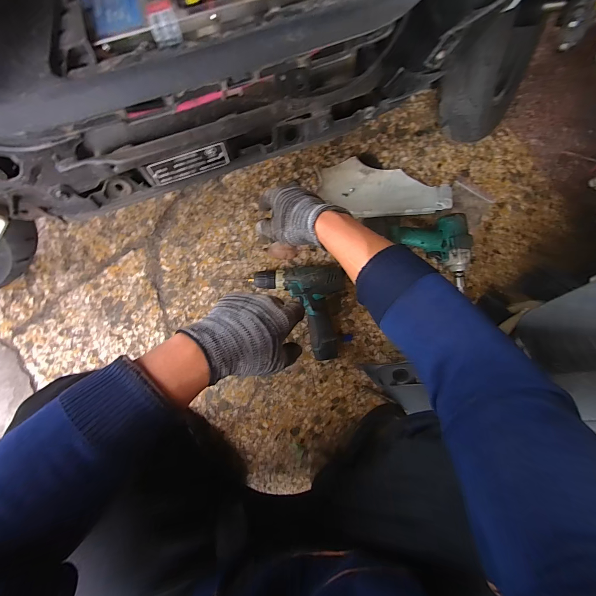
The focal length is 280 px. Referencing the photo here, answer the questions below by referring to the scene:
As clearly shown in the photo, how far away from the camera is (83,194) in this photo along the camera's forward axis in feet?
1.25

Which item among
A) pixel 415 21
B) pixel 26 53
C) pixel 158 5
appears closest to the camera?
pixel 26 53

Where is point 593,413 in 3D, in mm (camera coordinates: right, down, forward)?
(527, 207, 502)

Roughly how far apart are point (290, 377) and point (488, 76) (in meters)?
0.63

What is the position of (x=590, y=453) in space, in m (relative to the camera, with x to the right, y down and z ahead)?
(0.190, 0.101, 0.183)

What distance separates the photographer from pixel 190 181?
1.385ft

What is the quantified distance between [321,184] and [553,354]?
23.33 inches

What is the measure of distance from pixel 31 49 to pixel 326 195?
494mm

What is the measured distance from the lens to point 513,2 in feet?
1.07

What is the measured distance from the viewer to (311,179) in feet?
2.12

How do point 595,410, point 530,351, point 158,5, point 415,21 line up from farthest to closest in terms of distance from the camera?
point 530,351 > point 595,410 > point 415,21 > point 158,5

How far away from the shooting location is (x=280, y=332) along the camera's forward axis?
0.29 m

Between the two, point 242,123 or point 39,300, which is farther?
point 39,300

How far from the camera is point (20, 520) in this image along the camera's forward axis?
0.17 m

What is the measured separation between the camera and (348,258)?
320 millimetres

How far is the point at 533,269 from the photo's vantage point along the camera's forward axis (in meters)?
0.65

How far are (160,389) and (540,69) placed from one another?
1.06 meters

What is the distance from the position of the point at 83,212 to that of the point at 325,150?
1.633ft

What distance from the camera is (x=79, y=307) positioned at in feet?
1.99

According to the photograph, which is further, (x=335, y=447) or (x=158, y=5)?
(x=335, y=447)

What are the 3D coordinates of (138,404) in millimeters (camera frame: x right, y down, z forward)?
(-122, 82, 215)

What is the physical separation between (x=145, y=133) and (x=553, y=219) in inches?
34.58

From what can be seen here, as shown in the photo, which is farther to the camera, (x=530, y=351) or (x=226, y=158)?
(x=530, y=351)
